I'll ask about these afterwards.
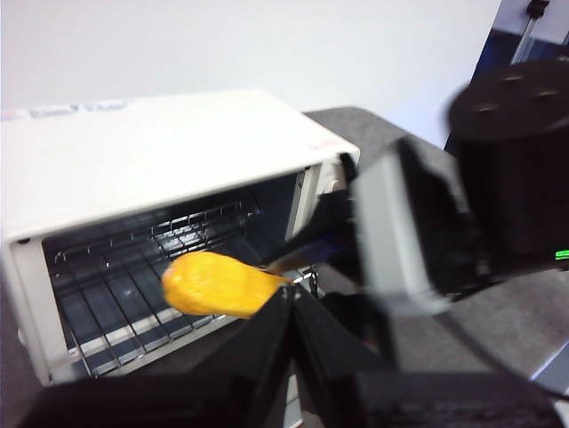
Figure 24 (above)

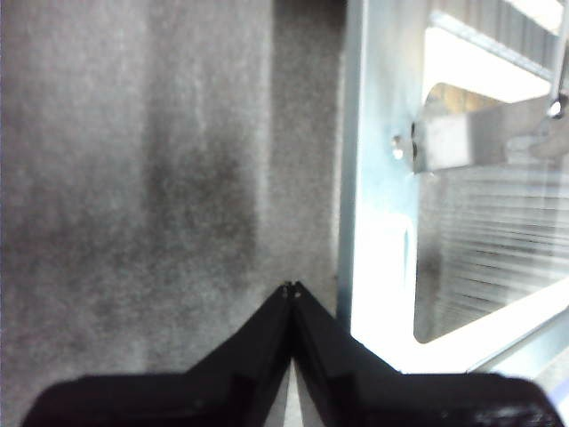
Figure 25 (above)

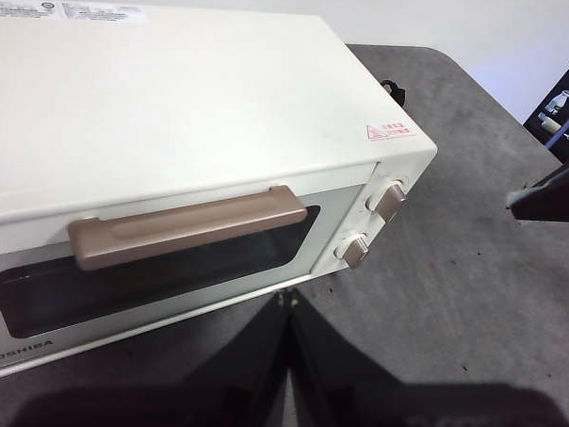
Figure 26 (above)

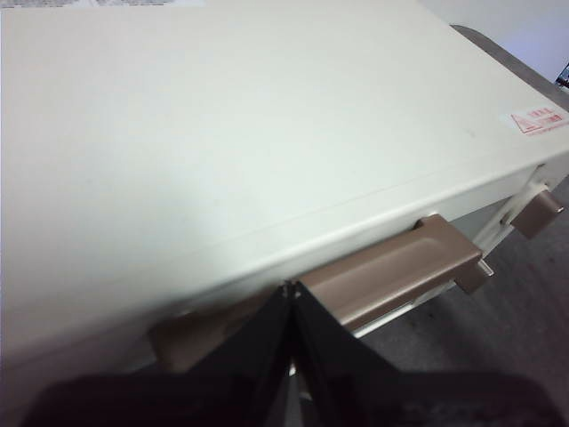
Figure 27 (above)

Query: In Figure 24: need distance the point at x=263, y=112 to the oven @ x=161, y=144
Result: Around 15.0 cm.
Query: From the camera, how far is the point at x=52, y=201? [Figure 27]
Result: Around 14.3 cm.
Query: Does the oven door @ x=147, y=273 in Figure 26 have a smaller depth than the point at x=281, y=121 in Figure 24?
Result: Yep.
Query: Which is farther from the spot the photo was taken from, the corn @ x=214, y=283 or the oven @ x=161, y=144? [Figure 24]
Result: The oven.
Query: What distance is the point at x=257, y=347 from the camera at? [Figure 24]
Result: Around 8.9 cm.
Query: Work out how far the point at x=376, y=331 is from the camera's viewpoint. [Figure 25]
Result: Around 12.2 cm.
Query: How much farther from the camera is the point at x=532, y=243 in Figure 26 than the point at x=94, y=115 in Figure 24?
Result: 21.4 cm.
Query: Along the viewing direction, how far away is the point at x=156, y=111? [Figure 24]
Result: Around 45.2 cm.
